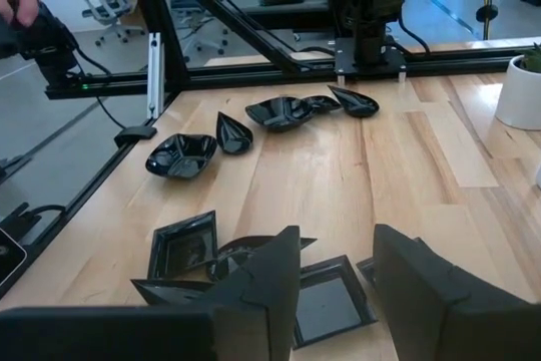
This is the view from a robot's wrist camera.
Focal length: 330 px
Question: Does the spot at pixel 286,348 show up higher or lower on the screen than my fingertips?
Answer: The spot at pixel 286,348 is lower in the shot.

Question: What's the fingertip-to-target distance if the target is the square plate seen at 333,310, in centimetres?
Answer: Around 15.9 cm, I'd say.

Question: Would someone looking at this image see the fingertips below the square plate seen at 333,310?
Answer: No.

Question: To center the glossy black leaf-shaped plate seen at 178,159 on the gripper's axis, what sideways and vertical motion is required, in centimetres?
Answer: Move the gripper 17.4 cm left and 6.0 cm down.

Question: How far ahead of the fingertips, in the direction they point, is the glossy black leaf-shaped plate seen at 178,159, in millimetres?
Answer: 293 mm in the pointing direction.

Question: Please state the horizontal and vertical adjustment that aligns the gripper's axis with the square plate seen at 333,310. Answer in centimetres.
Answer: The in-plane displacement from the gripper axis to the square plate seen at 333,310 amounts to 0.7 cm right and 12.2 cm down.

